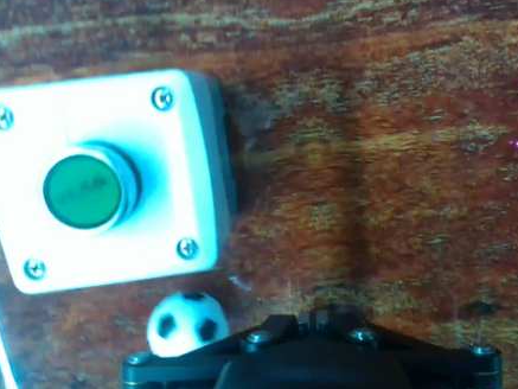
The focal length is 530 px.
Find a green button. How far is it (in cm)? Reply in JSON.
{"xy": [104, 184], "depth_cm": 17.1}
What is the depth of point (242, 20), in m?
0.246
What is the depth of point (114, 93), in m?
0.177
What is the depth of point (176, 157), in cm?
18.1
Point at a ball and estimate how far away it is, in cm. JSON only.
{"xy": [186, 321], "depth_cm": 25.0}
